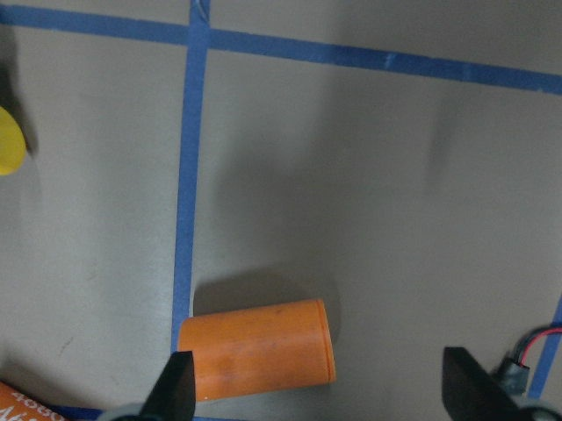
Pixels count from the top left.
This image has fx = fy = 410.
Prompt: If some code reports x(the plain orange cylinder at pixel (260, 346)) > x(the yellow cap at pixel (7, 140)) for this photo, which way across the image, right or left, does its x-axis run?
Response: right

Prompt: Suppose the image is cut in two down the middle and only the right piece is saved. Is the yellow cap at pixel (7, 140) in the saved piece?
Response: no

